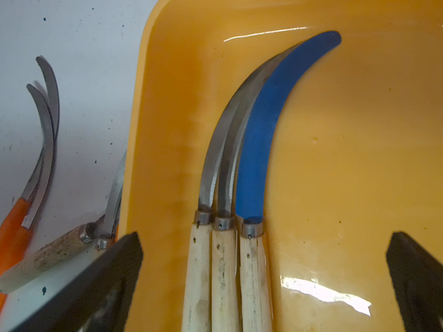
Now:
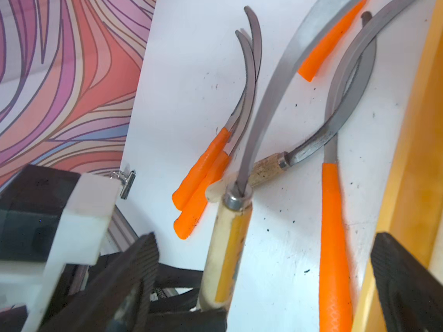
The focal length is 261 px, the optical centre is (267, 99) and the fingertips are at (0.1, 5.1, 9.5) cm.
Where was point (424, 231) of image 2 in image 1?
[179, 264]
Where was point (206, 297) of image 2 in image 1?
out of view
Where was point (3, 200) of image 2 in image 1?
out of view
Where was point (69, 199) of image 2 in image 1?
out of view
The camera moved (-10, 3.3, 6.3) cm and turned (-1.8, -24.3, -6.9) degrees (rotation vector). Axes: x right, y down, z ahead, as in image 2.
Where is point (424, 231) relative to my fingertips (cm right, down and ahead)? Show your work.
Match in image 1: (179, 264)
Lens distortion: small
Without the rotation = (179, 264) rotated by (1.8, 24.3, 6.9) degrees = (276, 239)
Disparity in x = 276 - 424 = -148 px
Pixels from centre = 276 - 267 = 9 px
Depth = (focal length × move right - pixels from centre × move ahead) / disparity = (261 × (-10) - 9 × 6.3) / (-148) = (-2610 - 56.7) / (-148) = -2666.7 / (-148) = 18.0 cm
Right of the camera ≈ 10.8 cm
Down from the camera ≈ 8.5 cm
From the fingertips = (right, down, depth) - fingertips = (10.8, 8.5, 18.0) - (0.1, 5.1, 9.5) = (10.7, 3.4, 8.5) cm
If I closed now, would that point be between the fingertips? no
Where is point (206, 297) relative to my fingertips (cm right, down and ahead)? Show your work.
Match in image 1: out of view, so can't triangulate
Depth by eye ≈ 17.4 cm
Right of the camera ≈ -4.0 cm
Down from the camera ≈ 12.3 cm
From the fingertips = (right, down, depth) - fingertips = (-4.0, 12.3, 17.4) - (0.1, 5.1, 9.5) = (-4.1, 7.2, 7.9) cm
If I closed now, would that point be between the fingertips? no
